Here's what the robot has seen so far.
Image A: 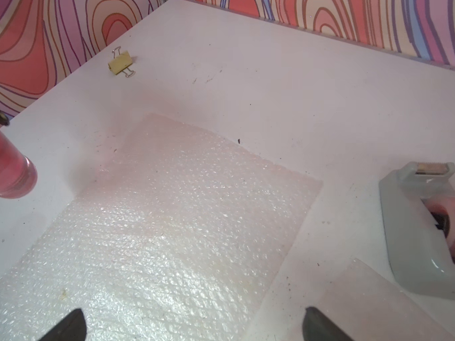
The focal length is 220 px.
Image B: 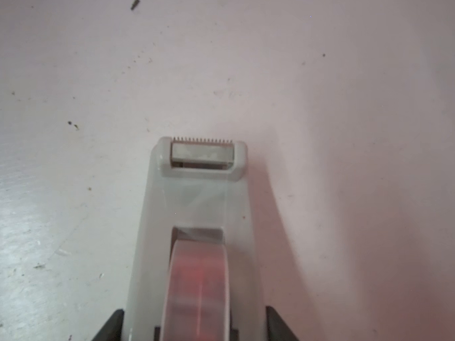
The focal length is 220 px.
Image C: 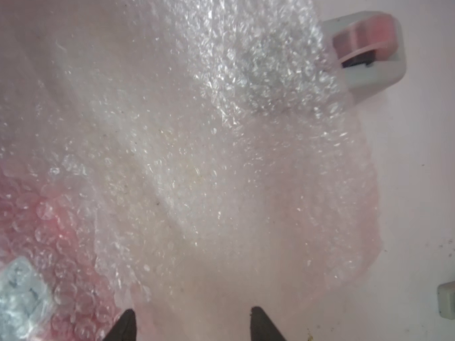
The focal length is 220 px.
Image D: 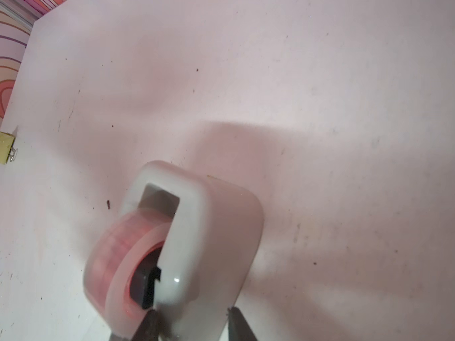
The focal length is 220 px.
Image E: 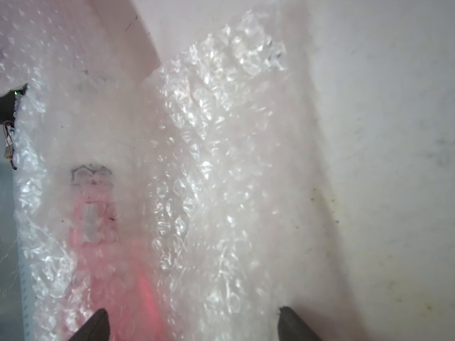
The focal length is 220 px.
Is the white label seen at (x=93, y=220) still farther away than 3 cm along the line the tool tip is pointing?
yes

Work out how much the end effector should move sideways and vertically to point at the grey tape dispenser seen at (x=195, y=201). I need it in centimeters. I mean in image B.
0.2 cm left, 4.0 cm up

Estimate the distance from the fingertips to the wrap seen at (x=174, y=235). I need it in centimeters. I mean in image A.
about 20.4 cm

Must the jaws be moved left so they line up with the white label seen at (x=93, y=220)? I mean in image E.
yes

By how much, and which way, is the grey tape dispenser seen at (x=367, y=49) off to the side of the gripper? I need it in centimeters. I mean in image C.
12.3 cm right

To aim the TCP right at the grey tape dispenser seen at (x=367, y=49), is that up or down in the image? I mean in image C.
up

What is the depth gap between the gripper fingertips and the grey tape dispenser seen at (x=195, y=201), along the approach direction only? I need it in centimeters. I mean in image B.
about 2.4 cm

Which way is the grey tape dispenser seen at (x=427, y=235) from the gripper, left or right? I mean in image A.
right

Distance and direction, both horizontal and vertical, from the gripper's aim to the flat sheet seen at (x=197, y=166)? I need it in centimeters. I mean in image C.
0.1 cm left, 2.6 cm up

